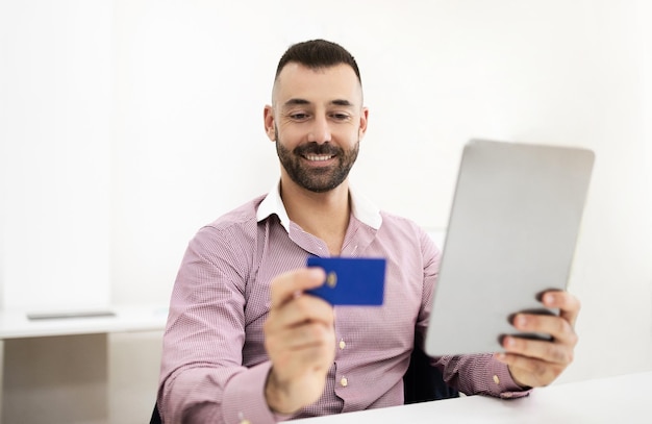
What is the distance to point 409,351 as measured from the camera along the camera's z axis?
1.51 m

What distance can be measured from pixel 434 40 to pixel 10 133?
2135mm

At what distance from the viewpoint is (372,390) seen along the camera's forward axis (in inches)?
55.6

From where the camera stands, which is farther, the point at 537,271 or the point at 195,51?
the point at 195,51

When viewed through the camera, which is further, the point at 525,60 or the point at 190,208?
the point at 525,60

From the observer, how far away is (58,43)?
240 cm

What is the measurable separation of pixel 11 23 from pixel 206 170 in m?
0.99

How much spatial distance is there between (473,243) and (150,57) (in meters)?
2.20

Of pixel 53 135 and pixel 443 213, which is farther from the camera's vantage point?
pixel 443 213

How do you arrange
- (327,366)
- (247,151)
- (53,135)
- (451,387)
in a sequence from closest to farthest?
(327,366) → (451,387) → (53,135) → (247,151)

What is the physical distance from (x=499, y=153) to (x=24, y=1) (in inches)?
85.1

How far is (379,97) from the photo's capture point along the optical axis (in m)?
3.14

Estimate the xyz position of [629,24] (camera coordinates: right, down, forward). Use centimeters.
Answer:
(171, -106, 337)

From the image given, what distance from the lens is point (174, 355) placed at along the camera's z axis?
116 centimetres

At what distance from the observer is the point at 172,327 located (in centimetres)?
125

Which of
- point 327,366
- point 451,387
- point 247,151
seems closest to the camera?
point 327,366

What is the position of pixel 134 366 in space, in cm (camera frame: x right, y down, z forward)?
(-88, 71, 276)

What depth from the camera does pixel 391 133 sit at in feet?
10.4

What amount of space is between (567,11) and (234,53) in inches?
74.1

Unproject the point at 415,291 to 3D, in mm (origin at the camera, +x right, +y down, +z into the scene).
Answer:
(231, 205, 1550)

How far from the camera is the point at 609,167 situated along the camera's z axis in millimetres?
3305

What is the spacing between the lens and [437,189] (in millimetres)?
3260

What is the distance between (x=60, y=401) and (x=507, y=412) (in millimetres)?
2142
